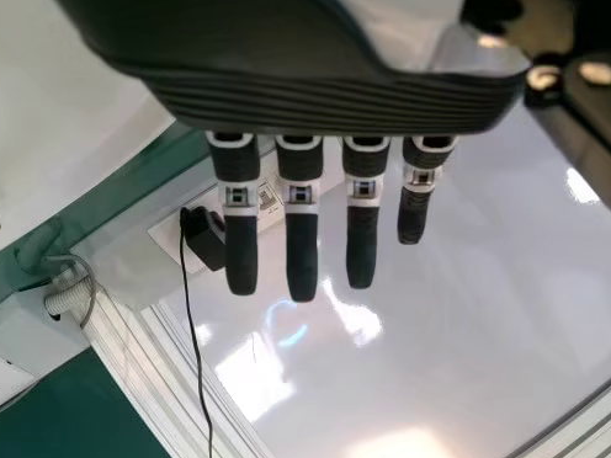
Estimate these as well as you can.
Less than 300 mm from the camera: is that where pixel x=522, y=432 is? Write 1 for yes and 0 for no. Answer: 0
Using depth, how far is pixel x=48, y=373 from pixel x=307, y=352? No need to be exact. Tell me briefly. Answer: Roughly 329 mm in a straight line.
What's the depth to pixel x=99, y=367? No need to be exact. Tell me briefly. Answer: Estimated at 549 mm.
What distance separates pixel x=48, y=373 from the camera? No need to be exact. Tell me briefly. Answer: Estimated at 545 mm.
